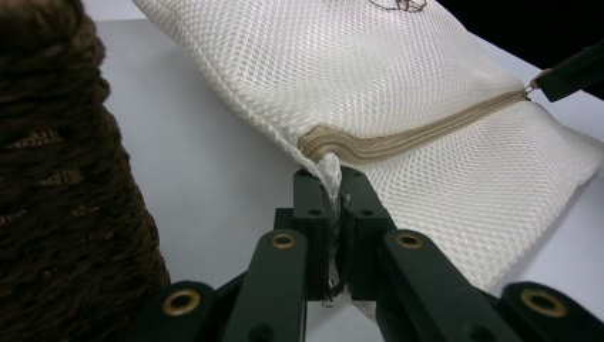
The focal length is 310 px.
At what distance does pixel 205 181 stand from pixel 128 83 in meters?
0.11

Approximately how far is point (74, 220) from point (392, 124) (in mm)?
151

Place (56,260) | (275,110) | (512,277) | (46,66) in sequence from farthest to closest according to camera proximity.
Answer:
(512,277)
(275,110)
(56,260)
(46,66)

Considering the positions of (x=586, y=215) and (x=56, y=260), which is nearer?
(x=56, y=260)

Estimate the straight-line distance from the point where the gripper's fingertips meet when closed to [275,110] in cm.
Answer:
4.1

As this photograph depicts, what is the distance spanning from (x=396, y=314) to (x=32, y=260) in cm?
7.8

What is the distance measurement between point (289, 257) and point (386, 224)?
2.8 cm

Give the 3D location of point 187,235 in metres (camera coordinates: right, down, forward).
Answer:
(-0.057, 0.032, 0.153)

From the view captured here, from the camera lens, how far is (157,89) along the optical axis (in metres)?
0.23

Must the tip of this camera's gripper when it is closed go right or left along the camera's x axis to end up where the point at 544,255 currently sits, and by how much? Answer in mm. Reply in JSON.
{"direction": "right", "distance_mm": 149}

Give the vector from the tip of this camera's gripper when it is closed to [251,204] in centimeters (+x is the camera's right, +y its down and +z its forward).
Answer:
(-3.8, 1.1, 6.2)

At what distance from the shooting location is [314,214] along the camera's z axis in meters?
0.08

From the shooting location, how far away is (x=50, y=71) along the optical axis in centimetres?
4.5

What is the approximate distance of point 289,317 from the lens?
1.96 inches

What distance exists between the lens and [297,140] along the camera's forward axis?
0.12 metres

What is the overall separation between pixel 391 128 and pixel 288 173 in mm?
70

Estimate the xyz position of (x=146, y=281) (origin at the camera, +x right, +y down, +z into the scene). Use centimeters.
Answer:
(-4.9, 3.4, 9.6)

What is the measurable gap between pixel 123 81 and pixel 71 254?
19.0cm

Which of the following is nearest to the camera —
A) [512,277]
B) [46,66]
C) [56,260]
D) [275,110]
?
[46,66]

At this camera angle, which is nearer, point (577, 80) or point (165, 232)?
point (165, 232)

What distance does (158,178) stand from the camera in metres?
0.17

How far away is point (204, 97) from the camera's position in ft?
0.77

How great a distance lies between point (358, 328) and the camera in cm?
14.2

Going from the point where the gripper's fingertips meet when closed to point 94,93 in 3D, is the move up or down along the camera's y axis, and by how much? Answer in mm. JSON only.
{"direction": "up", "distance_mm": 20}

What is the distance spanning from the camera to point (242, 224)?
166mm

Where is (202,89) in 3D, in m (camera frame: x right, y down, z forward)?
(-0.078, -0.065, 0.242)

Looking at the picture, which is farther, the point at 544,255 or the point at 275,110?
the point at 544,255
